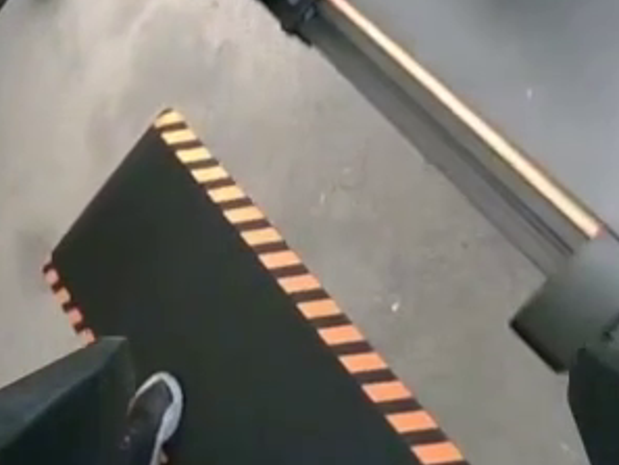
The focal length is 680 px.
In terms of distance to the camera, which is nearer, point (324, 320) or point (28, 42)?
point (324, 320)

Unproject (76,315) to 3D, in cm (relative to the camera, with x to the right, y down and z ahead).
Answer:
(-52.4, 18.7, 149.2)

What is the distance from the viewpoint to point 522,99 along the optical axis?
0.258 m

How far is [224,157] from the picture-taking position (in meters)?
1.393

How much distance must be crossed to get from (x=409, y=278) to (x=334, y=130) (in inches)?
12.65

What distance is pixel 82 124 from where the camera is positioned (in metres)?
1.616

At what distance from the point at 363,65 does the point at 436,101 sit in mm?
41

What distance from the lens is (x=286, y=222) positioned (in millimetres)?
1293

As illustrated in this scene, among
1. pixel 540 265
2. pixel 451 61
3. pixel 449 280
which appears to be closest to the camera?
pixel 540 265

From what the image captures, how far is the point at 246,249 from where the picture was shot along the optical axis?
1.306 meters

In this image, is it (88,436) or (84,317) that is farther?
(84,317)

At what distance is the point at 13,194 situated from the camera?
1.692m

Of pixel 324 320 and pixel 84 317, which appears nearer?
pixel 324 320

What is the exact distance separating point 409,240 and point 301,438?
393 millimetres

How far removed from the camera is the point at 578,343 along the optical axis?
235 mm

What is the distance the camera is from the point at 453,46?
275 millimetres

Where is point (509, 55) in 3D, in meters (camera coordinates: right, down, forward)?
(0.077, -0.068, 0.264)

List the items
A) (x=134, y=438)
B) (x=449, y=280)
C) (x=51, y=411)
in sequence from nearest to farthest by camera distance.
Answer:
1. (x=51, y=411)
2. (x=449, y=280)
3. (x=134, y=438)

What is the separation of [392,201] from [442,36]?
924 mm

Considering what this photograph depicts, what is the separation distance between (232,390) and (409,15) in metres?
1.063

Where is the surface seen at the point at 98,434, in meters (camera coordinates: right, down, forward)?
(-0.028, 0.027, 0.090)

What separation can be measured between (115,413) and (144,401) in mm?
1265

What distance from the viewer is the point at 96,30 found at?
5.411 ft
